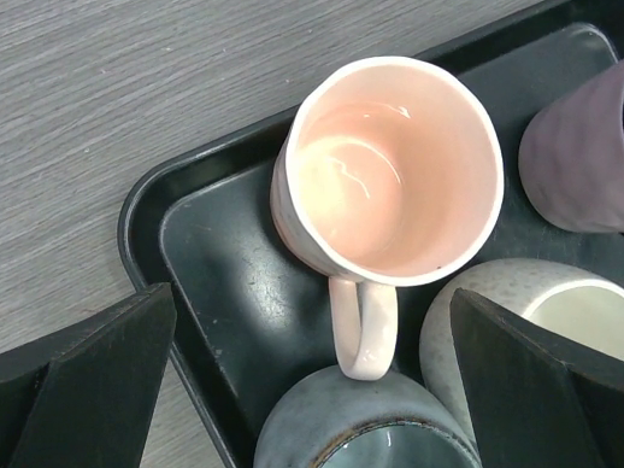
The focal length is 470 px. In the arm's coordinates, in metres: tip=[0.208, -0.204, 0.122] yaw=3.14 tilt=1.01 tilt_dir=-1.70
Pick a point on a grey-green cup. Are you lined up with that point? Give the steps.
Grey-green cup: pixel (357, 454)
Going straight down, the gripper lands at: (272, 295)
Gap right in the image ≈ 0.044 m
Gap up in the image ≈ -0.081 m
Image right, in the arm's axes = (cos(yaw), sin(yaw)) = (cos(3.14), sin(3.14)) = (-1.000, 0.002)
Image up, in the arm's axes = (-sin(yaw), cos(yaw)) = (-0.002, -1.000)
Move = gap right × image right + gap up × image up = 0.044 × (-1.000, 0.002) + (-0.081) × (-0.002, -1.000) = (-0.044, 0.081) m
Target = tip + move = (0.208, -0.204) + (-0.044, 0.081) = (0.164, -0.123) m
Distance to move = √((-0.044)² + 0.081²) = 0.092 m
Lined up (within 0.02 m)? 0.092 ≥ 0.02, so no
